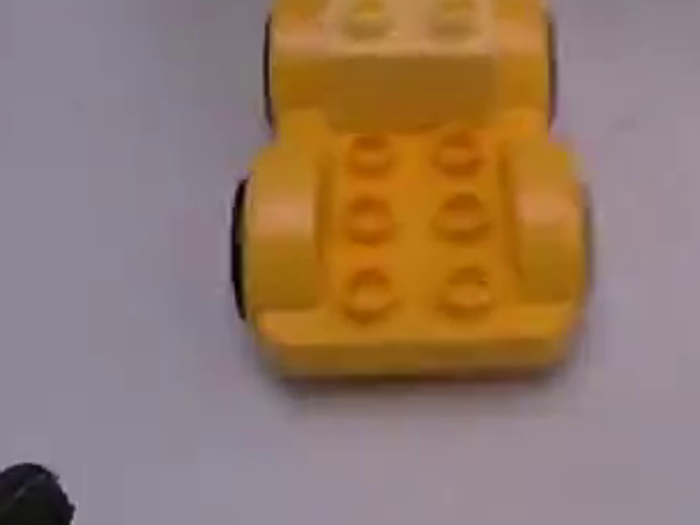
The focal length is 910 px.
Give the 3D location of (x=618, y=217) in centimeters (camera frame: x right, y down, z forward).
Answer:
(5.8, -1.0, 19.1)

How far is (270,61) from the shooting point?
0.176 metres

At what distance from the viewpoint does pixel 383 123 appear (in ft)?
0.572

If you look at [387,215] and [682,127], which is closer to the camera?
[387,215]

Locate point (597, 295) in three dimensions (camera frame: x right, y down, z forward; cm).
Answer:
(5.0, 0.7, 17.9)

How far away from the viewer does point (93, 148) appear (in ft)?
0.692

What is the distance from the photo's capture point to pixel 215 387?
6.77 inches

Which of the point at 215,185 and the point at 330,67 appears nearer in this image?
the point at 330,67

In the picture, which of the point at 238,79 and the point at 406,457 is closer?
the point at 406,457

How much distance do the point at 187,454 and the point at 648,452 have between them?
8.0 cm

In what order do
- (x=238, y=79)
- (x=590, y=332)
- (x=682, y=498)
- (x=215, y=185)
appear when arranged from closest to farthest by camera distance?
(x=682, y=498) < (x=590, y=332) < (x=215, y=185) < (x=238, y=79)

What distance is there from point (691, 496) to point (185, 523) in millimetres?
85

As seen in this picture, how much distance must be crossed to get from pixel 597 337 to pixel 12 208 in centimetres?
12.4

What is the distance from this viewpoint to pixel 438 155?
6.59 inches

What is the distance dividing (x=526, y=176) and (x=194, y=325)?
0.070 m

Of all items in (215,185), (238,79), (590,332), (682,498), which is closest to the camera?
(682,498)

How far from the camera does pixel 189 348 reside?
0.581 feet

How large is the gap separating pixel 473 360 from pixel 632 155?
0.252 feet

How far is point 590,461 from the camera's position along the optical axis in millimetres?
158

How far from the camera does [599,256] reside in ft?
0.607

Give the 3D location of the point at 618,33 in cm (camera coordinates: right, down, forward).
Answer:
(7.1, -6.1, 22.9)

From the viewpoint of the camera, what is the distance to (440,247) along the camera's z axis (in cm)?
15.8

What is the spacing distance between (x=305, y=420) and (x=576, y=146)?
9.0 centimetres
